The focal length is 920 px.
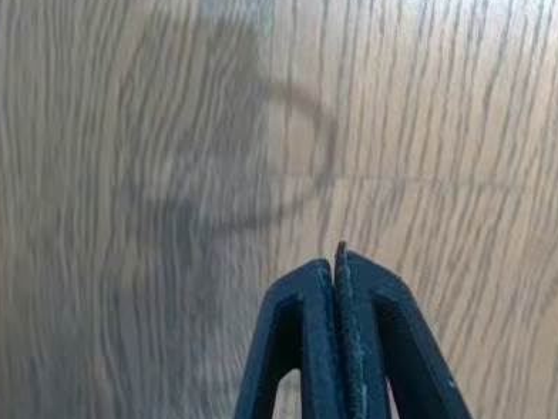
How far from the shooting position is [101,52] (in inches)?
16.52

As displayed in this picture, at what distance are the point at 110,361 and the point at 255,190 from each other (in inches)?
4.61

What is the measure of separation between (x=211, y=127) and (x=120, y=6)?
0.07 meters

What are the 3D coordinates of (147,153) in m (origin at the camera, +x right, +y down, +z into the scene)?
(-0.062, -0.026, 0.432)

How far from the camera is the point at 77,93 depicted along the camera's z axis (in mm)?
425

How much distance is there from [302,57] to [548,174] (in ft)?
0.42

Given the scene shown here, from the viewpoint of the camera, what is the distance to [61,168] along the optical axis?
435 mm

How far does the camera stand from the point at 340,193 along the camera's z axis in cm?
43.8

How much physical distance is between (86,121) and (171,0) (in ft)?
0.22

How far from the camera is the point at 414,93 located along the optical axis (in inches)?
16.74

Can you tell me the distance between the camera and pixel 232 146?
0.43 metres

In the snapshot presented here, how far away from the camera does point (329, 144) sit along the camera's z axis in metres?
0.43

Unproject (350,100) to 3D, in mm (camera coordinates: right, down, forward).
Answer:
(32, -49, 426)

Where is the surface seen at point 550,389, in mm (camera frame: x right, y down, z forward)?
(139, 93, 468)

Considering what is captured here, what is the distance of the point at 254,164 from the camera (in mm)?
434

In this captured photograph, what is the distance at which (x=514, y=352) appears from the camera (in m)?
0.46

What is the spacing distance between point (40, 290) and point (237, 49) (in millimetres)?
152

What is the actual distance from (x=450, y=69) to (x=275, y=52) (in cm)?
7.9
